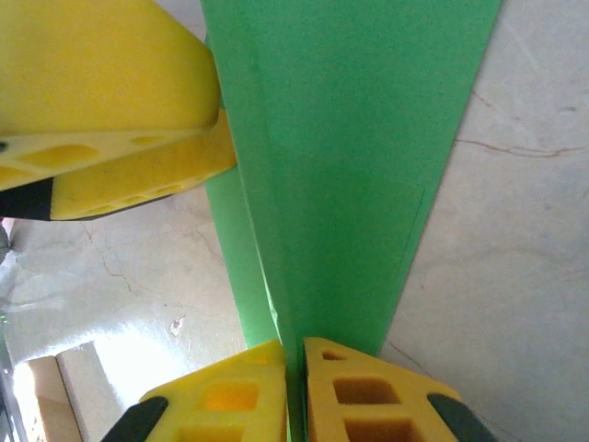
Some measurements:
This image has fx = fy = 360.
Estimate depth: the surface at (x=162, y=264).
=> around 5.8 inches
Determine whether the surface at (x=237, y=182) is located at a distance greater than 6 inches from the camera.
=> no
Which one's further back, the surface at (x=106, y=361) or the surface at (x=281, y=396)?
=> the surface at (x=106, y=361)
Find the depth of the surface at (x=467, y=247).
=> around 2.9 inches
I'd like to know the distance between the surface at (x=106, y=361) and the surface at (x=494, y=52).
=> around 7.7 inches
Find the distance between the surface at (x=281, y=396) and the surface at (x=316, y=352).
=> around 0.7 inches
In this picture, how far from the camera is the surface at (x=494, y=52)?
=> around 2.9 inches
